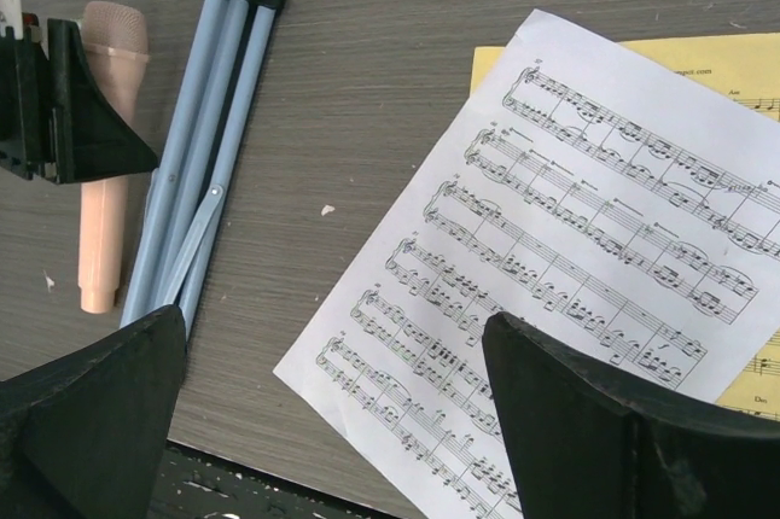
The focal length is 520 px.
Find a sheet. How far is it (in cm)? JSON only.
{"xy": [615, 210], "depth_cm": 29.9}
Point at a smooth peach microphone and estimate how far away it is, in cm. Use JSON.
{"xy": [114, 27], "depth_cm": 36.0}
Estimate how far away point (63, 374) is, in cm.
9.4
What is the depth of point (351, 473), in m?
0.344
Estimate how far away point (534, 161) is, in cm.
32.0
